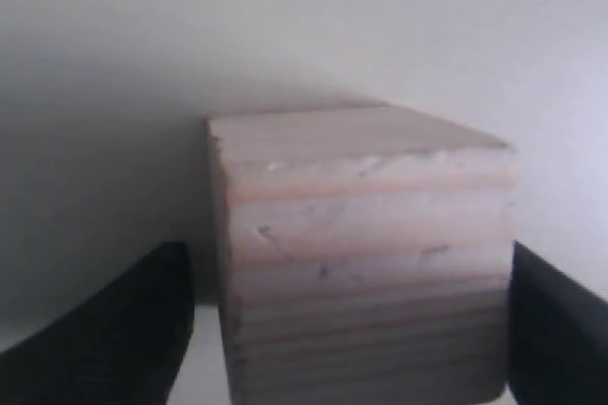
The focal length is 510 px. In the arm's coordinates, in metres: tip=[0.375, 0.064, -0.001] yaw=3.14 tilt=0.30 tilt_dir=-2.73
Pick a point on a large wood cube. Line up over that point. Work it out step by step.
Large wood cube: pixel (366, 233)
Going straight down, the gripper lands at: (337, 279)
Offset right in the picture: about -0.006 m, ignoring height (the point only appears right of the landing spot because of the viewpoint)
Offset up in the picture: about 0.027 m
Picture right, in the arm's axes = (cos(yaw), sin(yaw)) = (cos(3.14), sin(3.14)) = (-1.000, 0.002)
Picture up, in the arm's axes = (-sin(yaw), cos(yaw)) = (-0.002, -1.000)
Move = offset right * picture right + offset up * picture up = -0.006 * (-1.000, 0.002) + 0.027 * (-0.002, -1.000) = (0.006, -0.027) m
Goal = tip + move = (0.375, 0.064) + (0.006, -0.027) = (0.381, 0.037) m
Length of the move = sqrt(0.006^2 + (-0.027)^2) = 0.028 m
Lined up before moving (within 0.02 m)? 0.028 >= 0.02, so no
